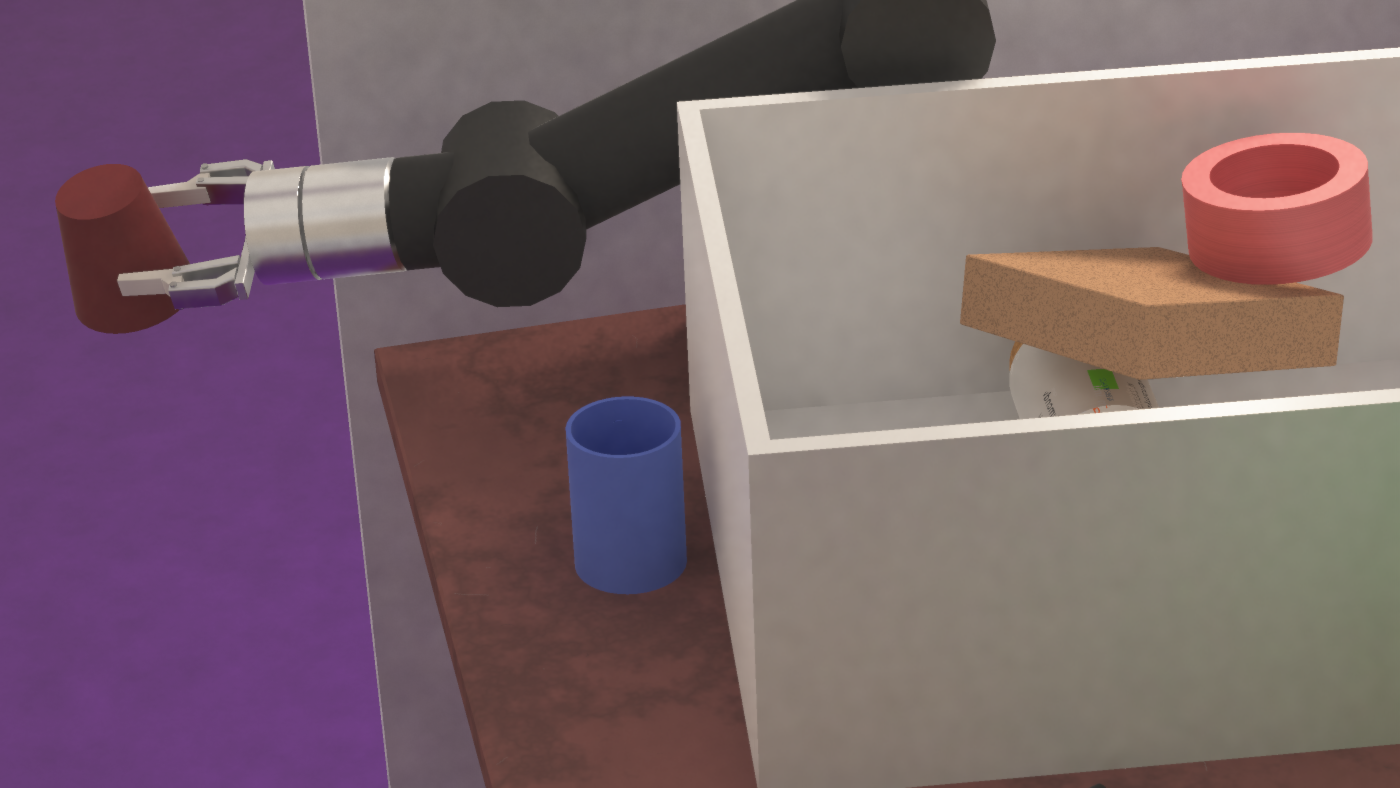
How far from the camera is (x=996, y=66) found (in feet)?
7.631

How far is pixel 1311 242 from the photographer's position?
1.880 metres

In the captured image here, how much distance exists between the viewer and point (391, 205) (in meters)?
2.030

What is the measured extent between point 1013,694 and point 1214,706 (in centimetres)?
11.1

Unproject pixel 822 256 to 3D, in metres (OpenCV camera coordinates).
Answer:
(0.076, -0.085, 2.014)

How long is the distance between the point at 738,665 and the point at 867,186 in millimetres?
338

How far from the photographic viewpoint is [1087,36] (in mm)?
2330

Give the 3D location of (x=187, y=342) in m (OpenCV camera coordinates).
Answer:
(-0.631, -0.063, 3.995)

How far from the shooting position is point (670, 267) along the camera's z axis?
235.1 centimetres

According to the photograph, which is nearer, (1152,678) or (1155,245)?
(1152,678)

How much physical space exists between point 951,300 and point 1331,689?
41.4 centimetres

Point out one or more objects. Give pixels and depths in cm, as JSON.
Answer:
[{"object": "cup", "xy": [113, 245], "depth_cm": 205.5}]

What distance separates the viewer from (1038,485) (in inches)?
64.94

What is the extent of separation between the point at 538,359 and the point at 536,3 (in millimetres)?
258

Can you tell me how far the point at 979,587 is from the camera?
1679 millimetres

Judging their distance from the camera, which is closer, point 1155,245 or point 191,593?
point 1155,245

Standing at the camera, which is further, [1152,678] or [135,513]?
[135,513]

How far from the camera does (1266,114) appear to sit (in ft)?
6.536
